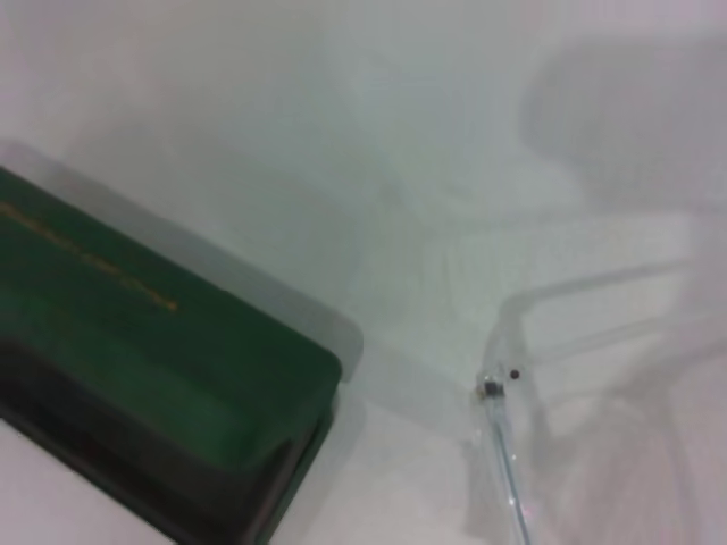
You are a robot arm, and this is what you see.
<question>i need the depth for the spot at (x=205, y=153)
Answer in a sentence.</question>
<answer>Measured from the camera, the spot at (x=205, y=153) is 266 mm away.</answer>
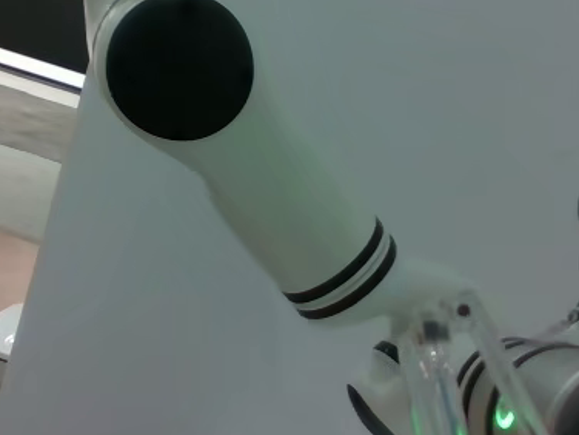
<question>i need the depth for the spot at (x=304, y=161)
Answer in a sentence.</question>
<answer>Measured from the camera, the spot at (x=304, y=161) is 398 mm away.</answer>
